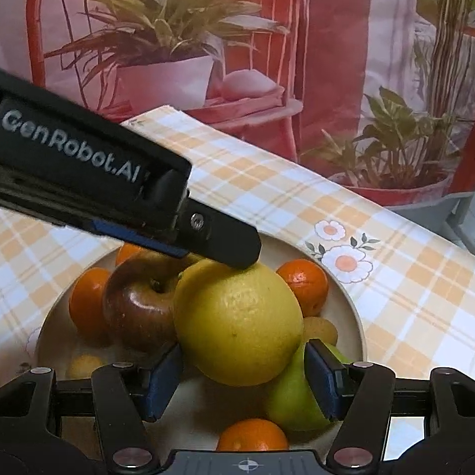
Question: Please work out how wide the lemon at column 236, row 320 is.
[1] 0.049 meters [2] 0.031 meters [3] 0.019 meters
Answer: [1] 0.049 meters

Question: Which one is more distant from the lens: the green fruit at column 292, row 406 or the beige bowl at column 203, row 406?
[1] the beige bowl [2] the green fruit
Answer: [1] the beige bowl

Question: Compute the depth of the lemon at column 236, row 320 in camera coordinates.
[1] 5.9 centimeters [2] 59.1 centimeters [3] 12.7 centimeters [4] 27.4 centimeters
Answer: [3] 12.7 centimeters

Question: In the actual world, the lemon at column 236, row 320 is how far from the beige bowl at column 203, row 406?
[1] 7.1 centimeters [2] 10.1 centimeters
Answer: [2] 10.1 centimeters

